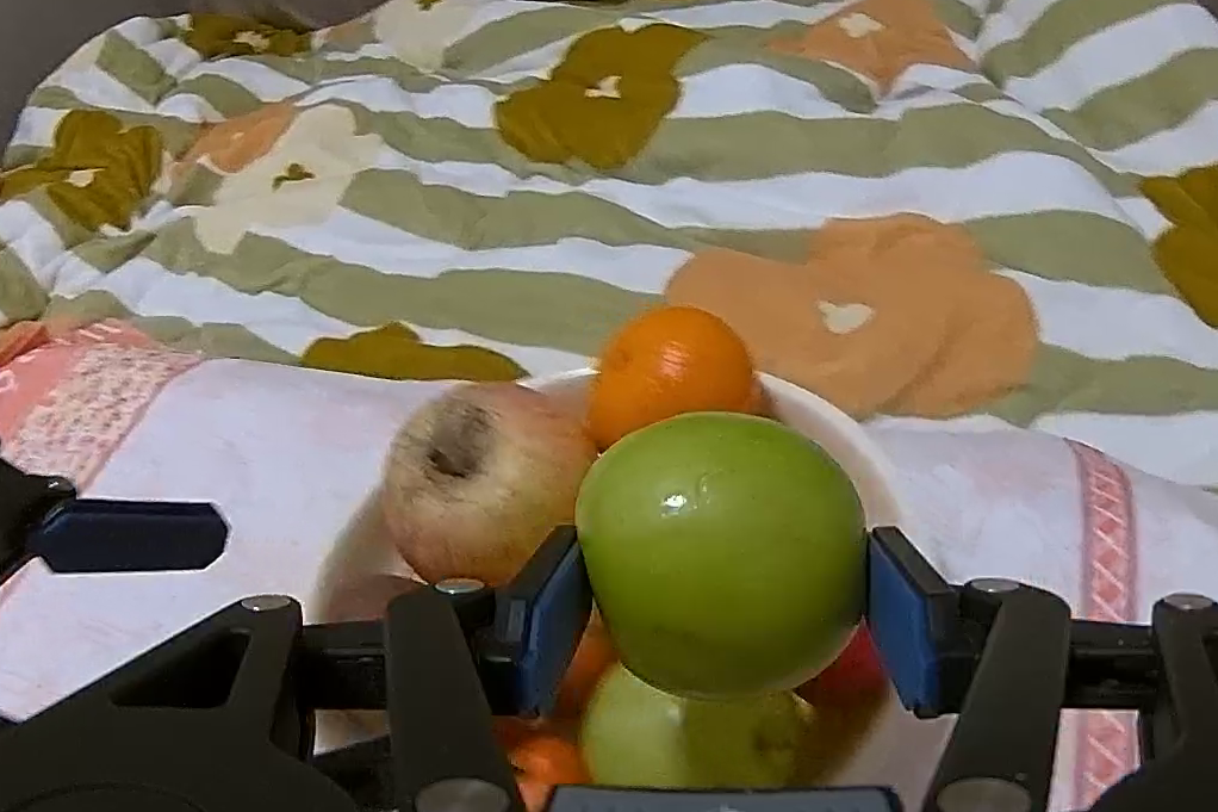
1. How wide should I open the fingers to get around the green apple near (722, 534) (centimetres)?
4.2cm
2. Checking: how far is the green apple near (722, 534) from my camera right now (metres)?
0.122m
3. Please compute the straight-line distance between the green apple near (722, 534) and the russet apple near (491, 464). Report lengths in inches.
5.8in
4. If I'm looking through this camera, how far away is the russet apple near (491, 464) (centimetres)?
25.3cm
